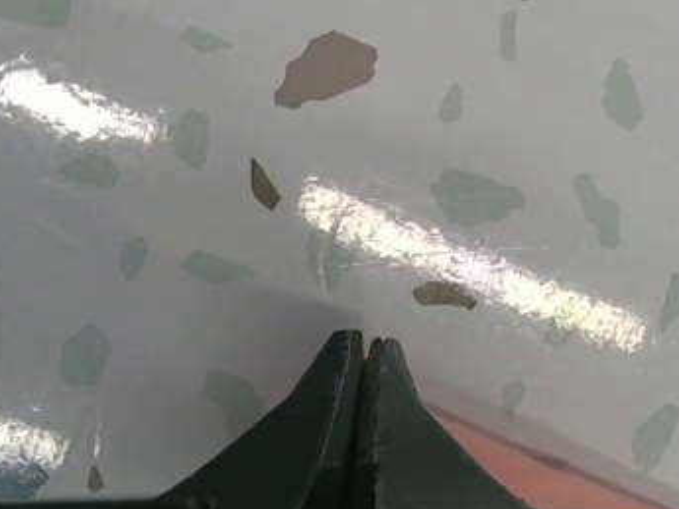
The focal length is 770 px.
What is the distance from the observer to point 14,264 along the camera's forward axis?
0.15 m

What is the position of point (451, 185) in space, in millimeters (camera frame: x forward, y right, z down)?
(163, 24, -15)

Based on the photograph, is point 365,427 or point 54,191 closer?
point 365,427

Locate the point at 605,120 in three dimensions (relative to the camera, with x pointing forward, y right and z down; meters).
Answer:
(0.166, 0.059, -0.030)

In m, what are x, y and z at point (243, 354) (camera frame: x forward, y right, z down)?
(0.161, -0.020, 0.021)

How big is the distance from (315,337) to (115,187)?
1.98 inches

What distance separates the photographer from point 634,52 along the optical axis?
165mm

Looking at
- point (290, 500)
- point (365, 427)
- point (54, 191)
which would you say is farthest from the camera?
point (54, 191)

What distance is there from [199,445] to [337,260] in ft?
0.15

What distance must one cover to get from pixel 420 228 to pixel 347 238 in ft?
0.05

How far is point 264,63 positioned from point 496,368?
8.2cm

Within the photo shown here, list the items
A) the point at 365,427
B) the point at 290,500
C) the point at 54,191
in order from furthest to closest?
the point at 54,191, the point at 365,427, the point at 290,500

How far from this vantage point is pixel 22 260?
0.15 m

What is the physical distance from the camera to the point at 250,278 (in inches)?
6.29

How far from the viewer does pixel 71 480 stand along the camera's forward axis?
160mm

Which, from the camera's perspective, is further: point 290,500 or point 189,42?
point 189,42

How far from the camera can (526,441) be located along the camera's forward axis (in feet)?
0.56

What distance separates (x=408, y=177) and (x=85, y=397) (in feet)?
0.26

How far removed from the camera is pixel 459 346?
167 mm

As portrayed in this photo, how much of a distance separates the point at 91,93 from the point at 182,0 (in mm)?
25

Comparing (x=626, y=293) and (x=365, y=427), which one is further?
(x=626, y=293)

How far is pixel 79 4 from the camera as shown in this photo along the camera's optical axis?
0.15 meters

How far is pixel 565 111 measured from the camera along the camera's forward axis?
16.4 cm
